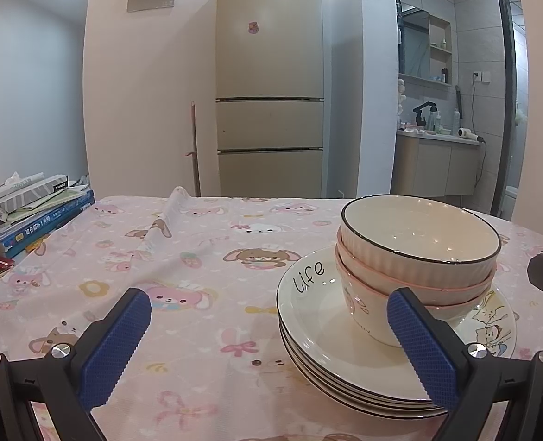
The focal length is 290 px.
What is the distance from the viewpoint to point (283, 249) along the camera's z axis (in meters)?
0.393

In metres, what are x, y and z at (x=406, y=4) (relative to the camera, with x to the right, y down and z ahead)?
(1.084, -1.694, 1.581)

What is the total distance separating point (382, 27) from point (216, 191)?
138.3 centimetres

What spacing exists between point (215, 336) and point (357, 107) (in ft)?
5.065

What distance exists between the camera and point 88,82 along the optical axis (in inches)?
56.74

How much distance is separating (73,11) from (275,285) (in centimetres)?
413.4

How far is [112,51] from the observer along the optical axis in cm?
139.6

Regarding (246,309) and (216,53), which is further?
(216,53)

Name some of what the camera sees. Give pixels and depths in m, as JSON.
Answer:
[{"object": "tablecloth", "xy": [187, 293], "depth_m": 0.293}]

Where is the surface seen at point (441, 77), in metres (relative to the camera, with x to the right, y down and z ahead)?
(1.421, -1.166, 1.830)

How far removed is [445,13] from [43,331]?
9.628ft

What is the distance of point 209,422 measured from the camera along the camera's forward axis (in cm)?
15.2

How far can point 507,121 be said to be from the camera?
149.3cm

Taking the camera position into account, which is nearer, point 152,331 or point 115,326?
point 115,326

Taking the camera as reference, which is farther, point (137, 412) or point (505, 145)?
point (505, 145)

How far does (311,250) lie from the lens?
0.391 m

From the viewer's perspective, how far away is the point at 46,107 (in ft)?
7.712

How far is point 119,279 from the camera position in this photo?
0.286 metres
